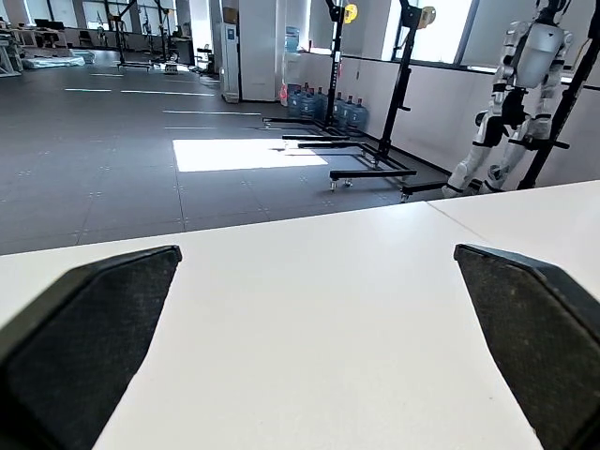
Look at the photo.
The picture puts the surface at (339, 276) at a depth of 29.9 centimetres.
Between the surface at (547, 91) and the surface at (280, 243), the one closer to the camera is the surface at (280, 243).
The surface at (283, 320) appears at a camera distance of 24.4 centimetres.
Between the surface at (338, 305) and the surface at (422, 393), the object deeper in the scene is the surface at (338, 305).
